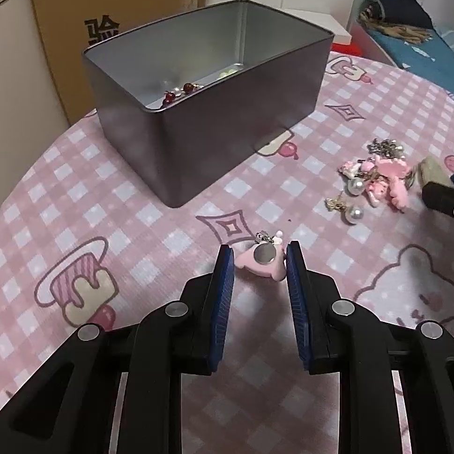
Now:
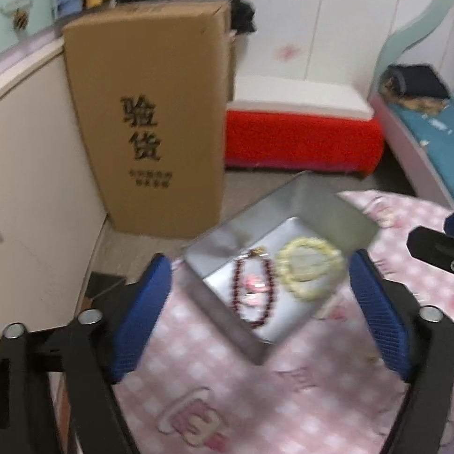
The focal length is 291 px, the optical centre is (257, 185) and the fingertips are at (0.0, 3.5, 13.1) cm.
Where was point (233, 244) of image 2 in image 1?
[167, 78]
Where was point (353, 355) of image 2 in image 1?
[310, 200]
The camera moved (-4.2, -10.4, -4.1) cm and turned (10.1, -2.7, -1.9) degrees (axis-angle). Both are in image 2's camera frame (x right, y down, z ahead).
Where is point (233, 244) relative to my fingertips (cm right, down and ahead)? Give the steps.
In image 1: (167, 78)
Lens distortion: too large to triangulate
Depth ≈ 25.3 cm
Right of the camera = (x - centre x) × depth / focal length = (233 - 257) × 25.3 / 291 = -2.1 cm
Down from the camera = (y - centre y) × depth / focal length = (244 - 185) × 25.3 / 291 = 5.1 cm
From the fingertips = (right, down, depth) - fingertips = (-2.1, 5.1, 25.3) - (0.0, 3.5, 13.1) = (-2.1, 1.6, 12.2) cm
Would closing now pinch that exact spot? no
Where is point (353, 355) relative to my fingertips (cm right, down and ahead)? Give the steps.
In image 1: (310, 200)
Lens distortion: too large to triangulate
Depth ≈ 20.7 cm
Right of the camera ≈ 8.2 cm
Down from the camera ≈ 14.4 cm
From the fingertips = (right, down, depth) - fingertips = (8.2, 14.4, 20.7) - (0.0, 3.5, 13.1) = (8.2, 10.9, 7.6) cm
Would closing now pinch that exact spot? no
